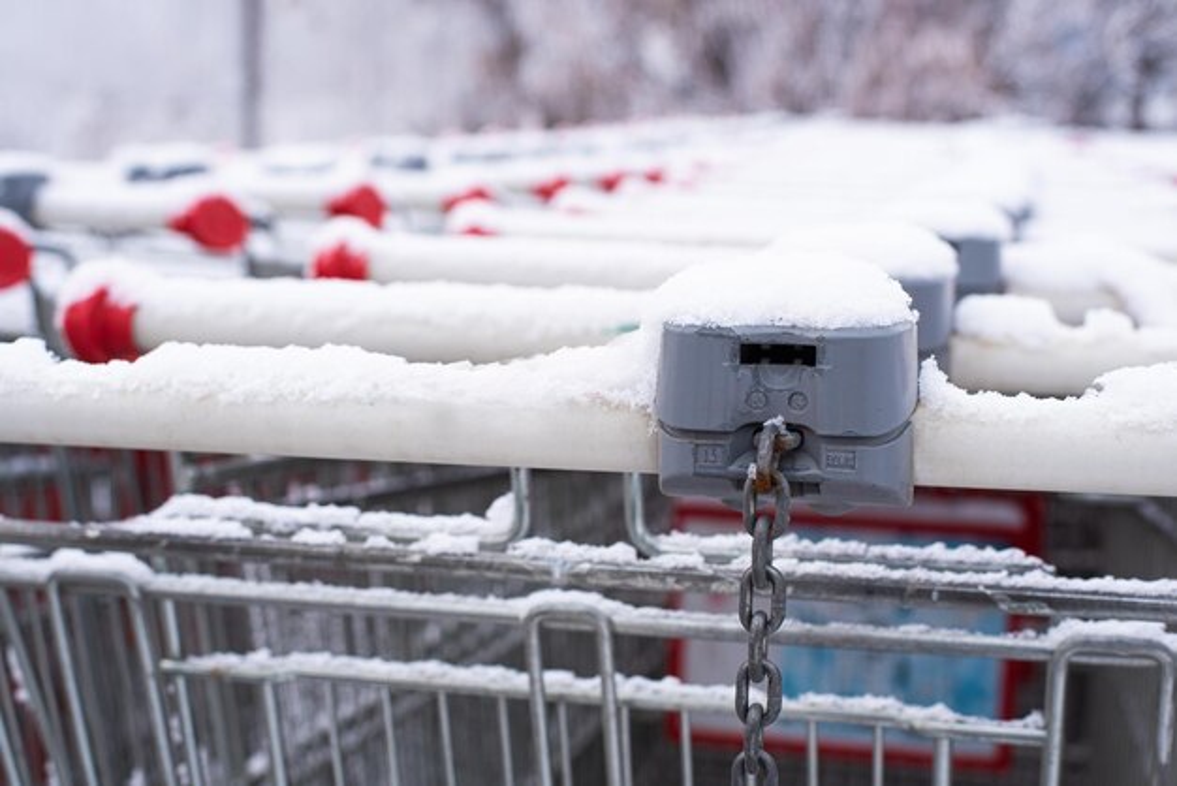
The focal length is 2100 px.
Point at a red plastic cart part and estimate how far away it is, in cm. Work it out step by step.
Position in the image: (213, 222)
Edge pixels: (173, 217), (249, 230)
Apparent size = sqrt((249 - 173)^2 + (230 - 217)^2) = 77 px
Physical size ≈ 4.5 cm
Distance = focal length * physical size / apparent size = 2100 * 4.5 / 77 = 122.7 cm
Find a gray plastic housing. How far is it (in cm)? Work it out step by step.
Position in the image: (798, 392)
Edge pixels: (655, 405), (910, 416)
Apparent size = sqrt((910 - 655)^2 + (416 - 405)^2) = 255 px
Physical size ≈ 8.4 cm
Distance = focal length * physical size / apparent size = 2100 * 8.4 / 255 = 69.2 cm
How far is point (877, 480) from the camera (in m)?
0.69
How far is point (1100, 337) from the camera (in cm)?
79.7
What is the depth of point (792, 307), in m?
0.69
